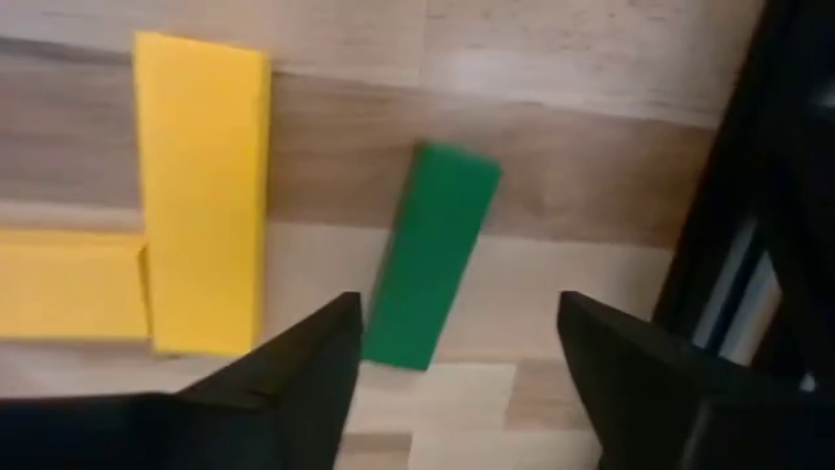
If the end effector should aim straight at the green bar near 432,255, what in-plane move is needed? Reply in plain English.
Jog 0.009 metres to the left and 0.003 metres up.
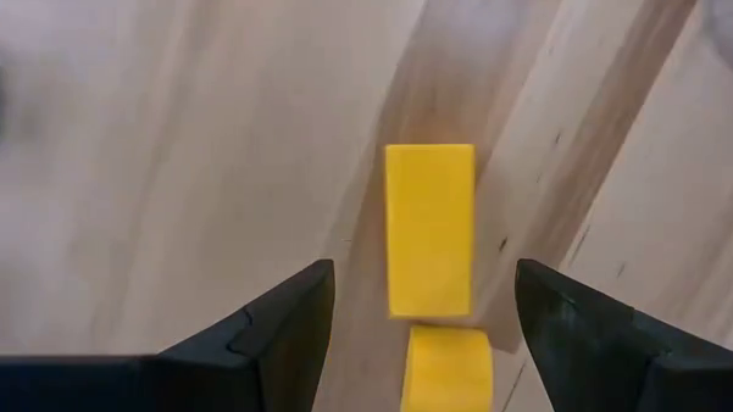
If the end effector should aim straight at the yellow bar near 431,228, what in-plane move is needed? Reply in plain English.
Jog 0.003 metres to the right and 0.004 metres up.
